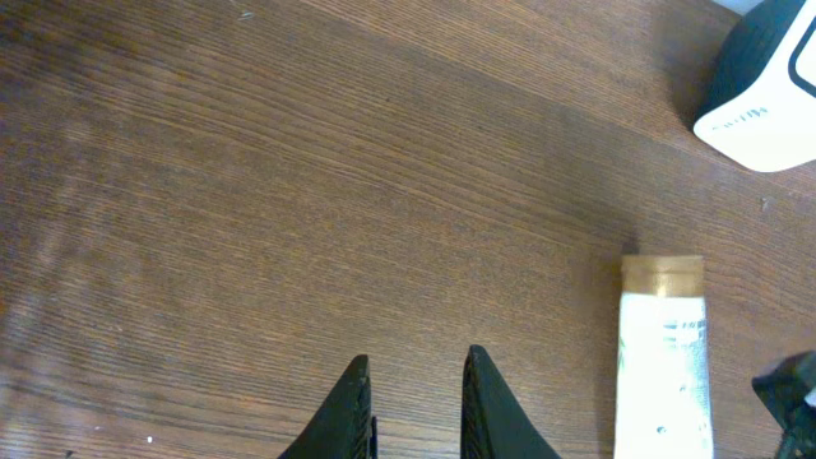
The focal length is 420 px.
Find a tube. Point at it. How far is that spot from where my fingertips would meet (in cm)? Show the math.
Where the fingertips would meet: at (405, 376), depth ≈ 9.5 cm
Tube: at (664, 403), depth ≈ 26.8 cm
Ahead = object depth - fingertip depth = 26.8 - 9.5 = 17.3 cm
Right of the fingertips ≈ 16.8 cm
Down from the fingertips ≈ 8.0 cm
Total distance = sqrt(ahead^2 + right^2 + down^2) = sqrt(17.3^2 + 16.8^2 + 8.0^2) = 25.4 cm
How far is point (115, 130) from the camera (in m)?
0.24
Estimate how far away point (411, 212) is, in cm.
27.4
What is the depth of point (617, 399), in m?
0.29
